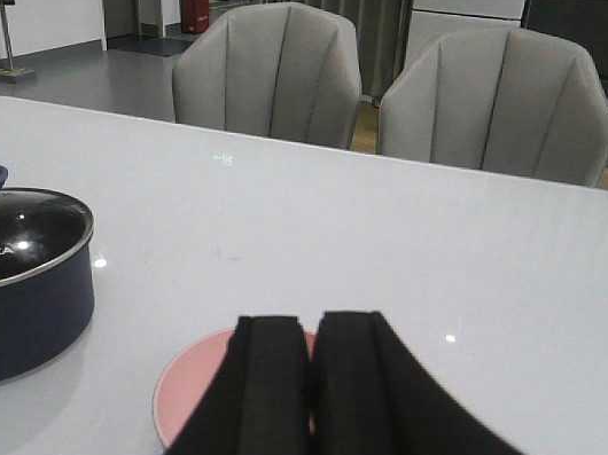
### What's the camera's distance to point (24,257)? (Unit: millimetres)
406 millimeters

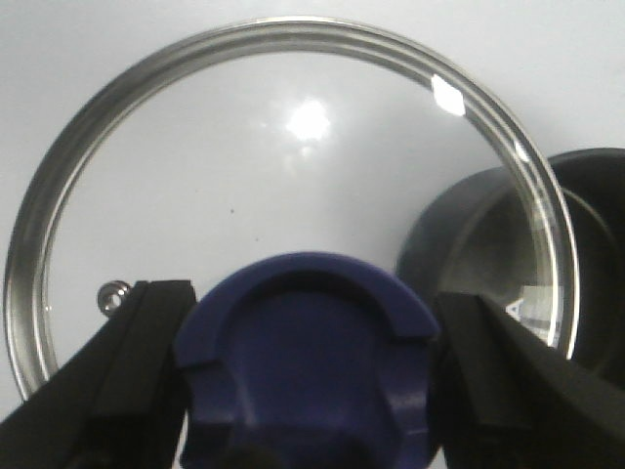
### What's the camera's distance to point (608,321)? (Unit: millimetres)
315 millimeters

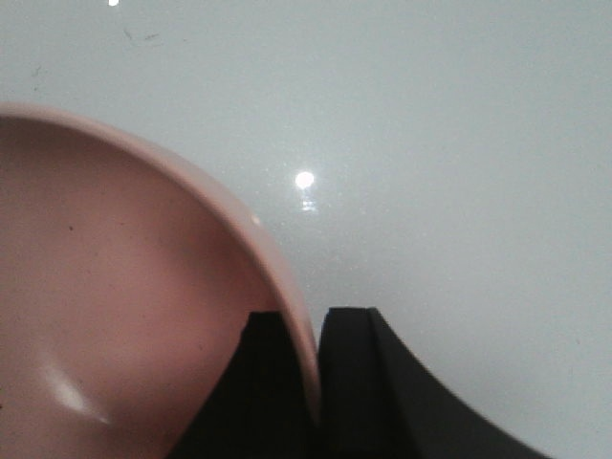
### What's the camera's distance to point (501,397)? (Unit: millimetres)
201 millimeters

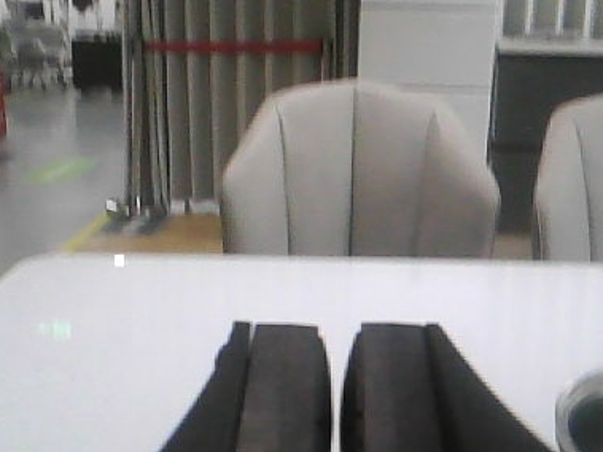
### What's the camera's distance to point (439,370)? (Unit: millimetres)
94 millimeters

